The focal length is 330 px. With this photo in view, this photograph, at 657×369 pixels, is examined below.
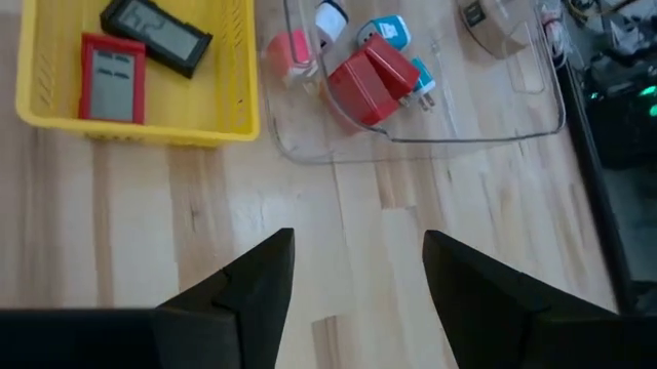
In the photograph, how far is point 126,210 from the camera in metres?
0.214

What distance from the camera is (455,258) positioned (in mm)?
83

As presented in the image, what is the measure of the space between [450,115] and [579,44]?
3632mm

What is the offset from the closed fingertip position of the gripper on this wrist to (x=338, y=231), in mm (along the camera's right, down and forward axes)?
(-2, 20, 178)

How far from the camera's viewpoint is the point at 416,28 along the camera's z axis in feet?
1.291

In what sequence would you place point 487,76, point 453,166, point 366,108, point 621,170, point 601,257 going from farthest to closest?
point 621,170 > point 601,257 > point 487,76 > point 453,166 > point 366,108

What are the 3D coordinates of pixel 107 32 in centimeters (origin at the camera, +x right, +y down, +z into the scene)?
(-15.0, -10.5, 22.4)

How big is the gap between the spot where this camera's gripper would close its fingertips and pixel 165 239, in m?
0.165

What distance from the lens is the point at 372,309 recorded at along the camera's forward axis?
287mm

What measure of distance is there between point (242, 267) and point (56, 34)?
0.203 metres

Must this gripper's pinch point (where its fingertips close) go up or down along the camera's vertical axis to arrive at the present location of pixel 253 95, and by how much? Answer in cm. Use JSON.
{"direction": "up", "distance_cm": 7.6}

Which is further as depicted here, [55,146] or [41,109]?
[55,146]

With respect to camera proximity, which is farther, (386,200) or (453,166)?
(453,166)

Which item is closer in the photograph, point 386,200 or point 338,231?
point 338,231

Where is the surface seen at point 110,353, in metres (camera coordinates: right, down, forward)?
(-0.024, 0.018, 0.036)

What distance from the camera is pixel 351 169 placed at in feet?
1.005

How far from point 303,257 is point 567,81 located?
0.540m

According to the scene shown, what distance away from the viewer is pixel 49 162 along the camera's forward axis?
19.9 cm

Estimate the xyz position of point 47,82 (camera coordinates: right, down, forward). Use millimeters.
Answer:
(-149, -55, 174)

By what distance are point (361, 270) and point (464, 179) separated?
0.571ft

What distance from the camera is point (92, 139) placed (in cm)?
21.2

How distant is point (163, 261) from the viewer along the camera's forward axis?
0.218 m

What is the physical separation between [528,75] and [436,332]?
1.334ft

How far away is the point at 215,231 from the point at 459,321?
0.632ft

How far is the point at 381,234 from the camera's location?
30.8 cm

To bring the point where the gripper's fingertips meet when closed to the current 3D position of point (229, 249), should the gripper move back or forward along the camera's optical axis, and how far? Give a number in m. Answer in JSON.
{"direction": "forward", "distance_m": 0.131}

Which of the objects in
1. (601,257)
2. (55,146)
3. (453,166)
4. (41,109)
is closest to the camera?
(41,109)
